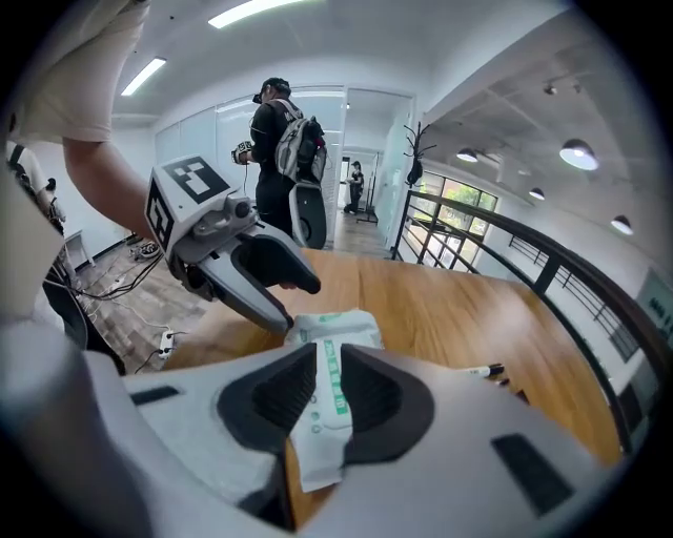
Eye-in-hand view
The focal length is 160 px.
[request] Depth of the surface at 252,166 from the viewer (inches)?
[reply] 86.6 inches
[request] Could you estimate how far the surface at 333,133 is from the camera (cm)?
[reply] 181.8 centimetres
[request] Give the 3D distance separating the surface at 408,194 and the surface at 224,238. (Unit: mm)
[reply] 2016 millimetres
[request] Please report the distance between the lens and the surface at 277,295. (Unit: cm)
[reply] 30.5 centimetres
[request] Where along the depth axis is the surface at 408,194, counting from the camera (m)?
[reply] 1.664 metres
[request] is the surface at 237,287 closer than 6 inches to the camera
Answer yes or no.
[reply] yes
